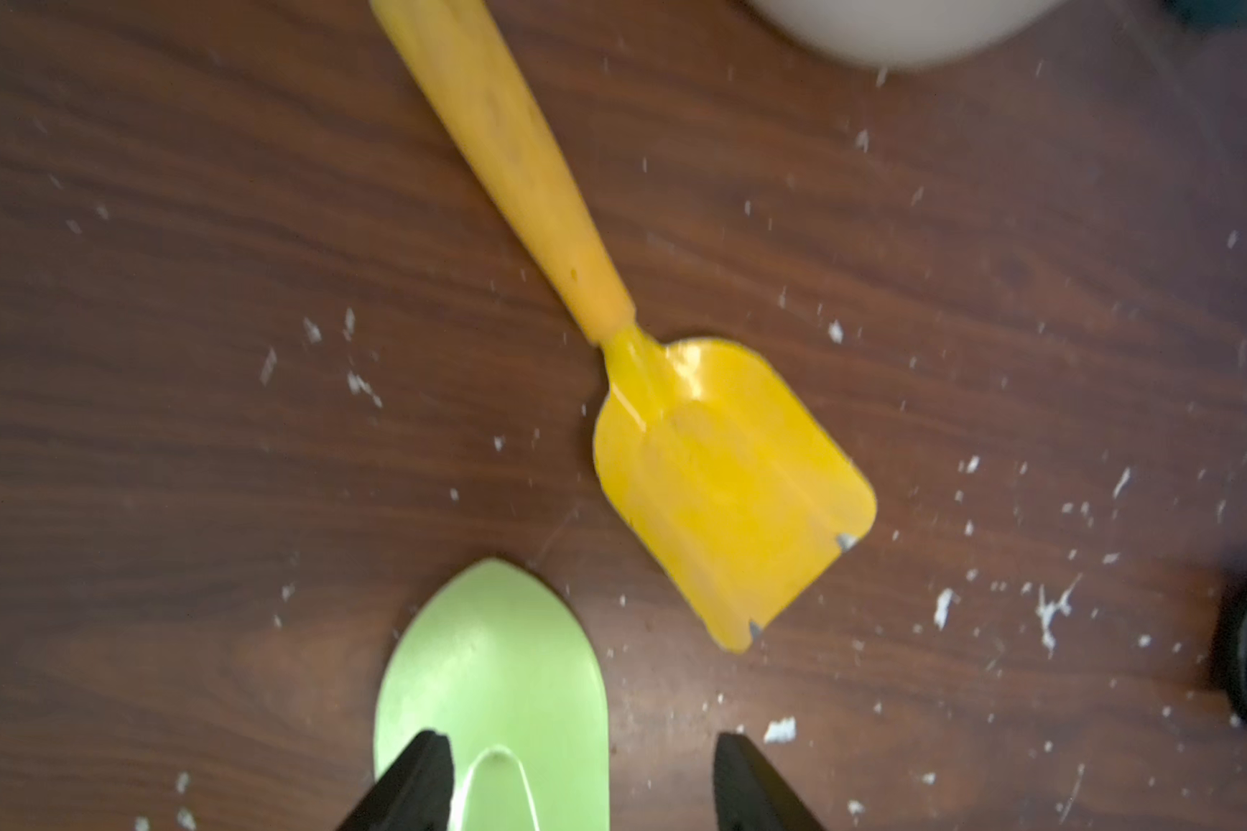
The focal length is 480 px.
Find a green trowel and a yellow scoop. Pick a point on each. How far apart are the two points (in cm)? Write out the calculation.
Green trowel: pixel (490, 695), depth ≈ 15.8 cm
Yellow scoop: pixel (721, 477), depth ≈ 16.9 cm
Gap across the image ≈ 10.2 cm
Depth gap = 16.9 - 15.8 = 1.1 cm
Distance = sqrt(gap across the image^2 + depth gap^2) = sqrt(10.2^2 + 1.1^2) = 10.3 cm
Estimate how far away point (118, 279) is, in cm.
13.5
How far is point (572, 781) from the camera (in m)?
0.163
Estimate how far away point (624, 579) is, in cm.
17.0
